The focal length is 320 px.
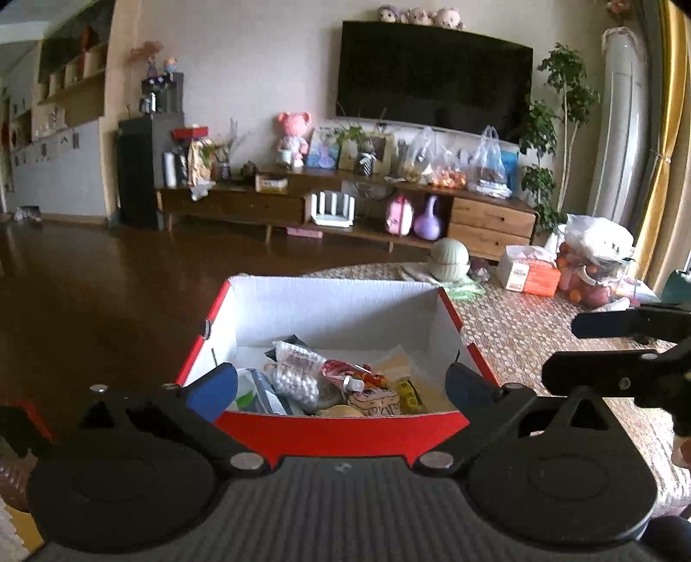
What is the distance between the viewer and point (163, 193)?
2.008 meters

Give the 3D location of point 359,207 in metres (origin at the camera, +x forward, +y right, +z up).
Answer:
(2.079, 0.112, 0.526)

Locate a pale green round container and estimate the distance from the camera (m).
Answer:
(448,258), 0.609 m

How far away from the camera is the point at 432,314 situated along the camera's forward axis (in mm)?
423

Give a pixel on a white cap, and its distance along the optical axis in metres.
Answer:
(356,385), 0.308 metres

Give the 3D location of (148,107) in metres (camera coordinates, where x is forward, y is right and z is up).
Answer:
(1.833, -1.458, 1.354)

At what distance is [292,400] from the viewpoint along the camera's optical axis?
0.319 metres

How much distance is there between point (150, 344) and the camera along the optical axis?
117.9 centimetres

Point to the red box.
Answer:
(341, 432)

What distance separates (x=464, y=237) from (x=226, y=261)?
1377mm

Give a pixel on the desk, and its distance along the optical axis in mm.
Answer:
(539,328), 525 mm

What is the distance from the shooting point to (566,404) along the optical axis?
7.5cm

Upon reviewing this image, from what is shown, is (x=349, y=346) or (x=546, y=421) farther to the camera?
(x=349, y=346)

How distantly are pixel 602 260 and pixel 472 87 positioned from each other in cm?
147.2

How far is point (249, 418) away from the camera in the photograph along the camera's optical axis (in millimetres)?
214

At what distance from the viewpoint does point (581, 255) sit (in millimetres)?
589

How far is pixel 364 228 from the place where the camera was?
192.4 centimetres

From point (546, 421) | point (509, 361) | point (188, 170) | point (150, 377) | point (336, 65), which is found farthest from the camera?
point (188, 170)

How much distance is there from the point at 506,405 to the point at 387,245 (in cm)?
207.5

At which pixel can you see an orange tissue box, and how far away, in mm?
[528,272], 618 mm

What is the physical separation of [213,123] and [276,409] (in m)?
2.400

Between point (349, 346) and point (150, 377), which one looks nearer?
point (349, 346)
